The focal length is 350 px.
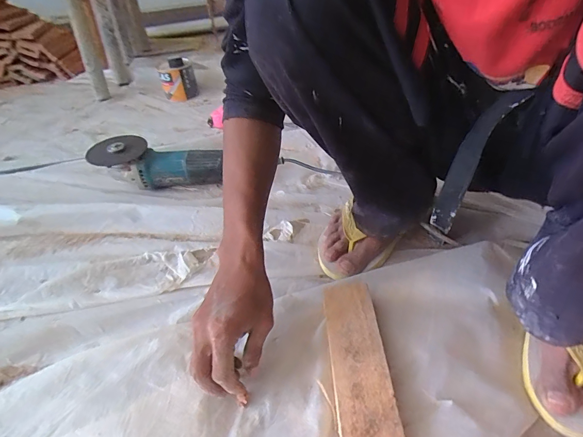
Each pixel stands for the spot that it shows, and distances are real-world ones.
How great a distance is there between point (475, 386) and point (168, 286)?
37.6cm

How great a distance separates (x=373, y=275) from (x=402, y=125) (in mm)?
204

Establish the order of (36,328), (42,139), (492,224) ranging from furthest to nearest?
(42,139) → (492,224) → (36,328)

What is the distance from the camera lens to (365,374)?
0.333 metres

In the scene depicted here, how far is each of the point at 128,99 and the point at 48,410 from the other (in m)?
0.899

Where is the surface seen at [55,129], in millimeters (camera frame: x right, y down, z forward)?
(-628, -237, 921)

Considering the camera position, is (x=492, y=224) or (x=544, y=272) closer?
(x=544, y=272)

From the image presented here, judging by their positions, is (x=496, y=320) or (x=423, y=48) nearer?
(x=423, y=48)

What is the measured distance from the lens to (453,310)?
39.3 centimetres

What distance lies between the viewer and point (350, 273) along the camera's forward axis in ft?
1.468

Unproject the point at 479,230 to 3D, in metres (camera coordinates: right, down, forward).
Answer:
(0.281, 0.017, 0.516)

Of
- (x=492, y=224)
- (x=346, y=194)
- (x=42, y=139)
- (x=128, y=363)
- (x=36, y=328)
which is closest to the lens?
(x=128, y=363)

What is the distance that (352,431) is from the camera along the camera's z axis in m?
0.298

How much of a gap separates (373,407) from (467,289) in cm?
19.1

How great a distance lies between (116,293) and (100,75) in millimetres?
861

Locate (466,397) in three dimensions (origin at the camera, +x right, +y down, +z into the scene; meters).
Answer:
(0.164, 0.168, 0.324)

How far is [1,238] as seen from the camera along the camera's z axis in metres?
0.579

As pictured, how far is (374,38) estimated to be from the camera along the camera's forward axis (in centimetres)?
23.2

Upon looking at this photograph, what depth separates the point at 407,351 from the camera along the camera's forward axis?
36.5 centimetres

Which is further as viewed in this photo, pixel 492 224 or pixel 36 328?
pixel 492 224

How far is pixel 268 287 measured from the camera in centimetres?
35.7

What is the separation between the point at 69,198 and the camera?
0.631 meters

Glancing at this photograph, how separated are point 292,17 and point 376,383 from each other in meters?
0.312
